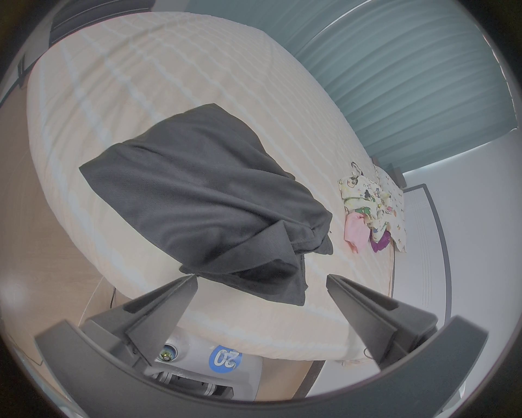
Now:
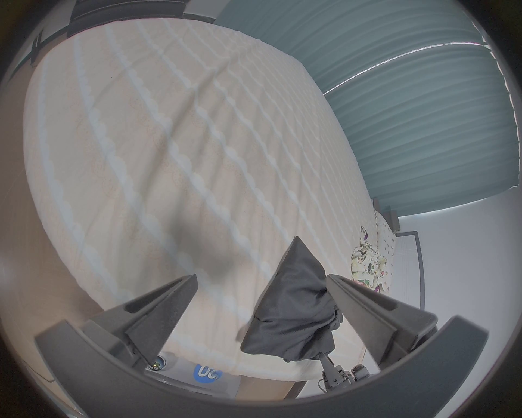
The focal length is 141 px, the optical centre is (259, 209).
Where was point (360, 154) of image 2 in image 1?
[346, 110]
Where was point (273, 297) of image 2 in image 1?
[152, 136]
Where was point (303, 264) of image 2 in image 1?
[212, 117]
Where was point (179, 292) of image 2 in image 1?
on the gripper
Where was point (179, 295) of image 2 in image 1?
on the gripper
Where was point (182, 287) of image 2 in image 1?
on the gripper
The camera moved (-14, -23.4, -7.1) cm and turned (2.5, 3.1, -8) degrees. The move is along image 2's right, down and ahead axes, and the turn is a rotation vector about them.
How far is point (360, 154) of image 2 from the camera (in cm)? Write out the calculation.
Same point in image 1: (346, 110)
Lens distortion: too large to triangulate
Estimated depth ~ 127.2 cm
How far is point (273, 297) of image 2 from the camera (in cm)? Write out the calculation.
Same point in image 1: (152, 136)
Lens distortion: too large to triangulate
Estimated depth ~ 19.8 cm
